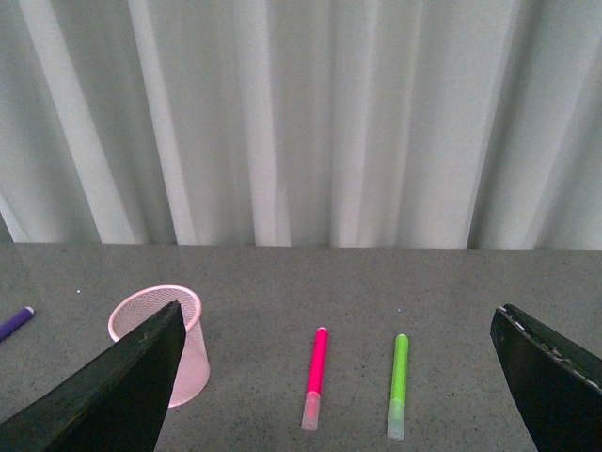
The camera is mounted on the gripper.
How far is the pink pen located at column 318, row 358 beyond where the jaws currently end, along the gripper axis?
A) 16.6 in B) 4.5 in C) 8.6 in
C) 8.6 in
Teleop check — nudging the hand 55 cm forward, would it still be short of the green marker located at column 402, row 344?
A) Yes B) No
B) No
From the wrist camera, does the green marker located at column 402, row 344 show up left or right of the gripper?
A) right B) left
A) right
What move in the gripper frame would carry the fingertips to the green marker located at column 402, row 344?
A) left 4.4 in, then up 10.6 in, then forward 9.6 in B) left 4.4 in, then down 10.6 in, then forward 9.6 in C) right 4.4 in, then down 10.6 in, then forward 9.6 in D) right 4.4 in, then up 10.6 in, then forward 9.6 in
C) right 4.4 in, then down 10.6 in, then forward 9.6 in
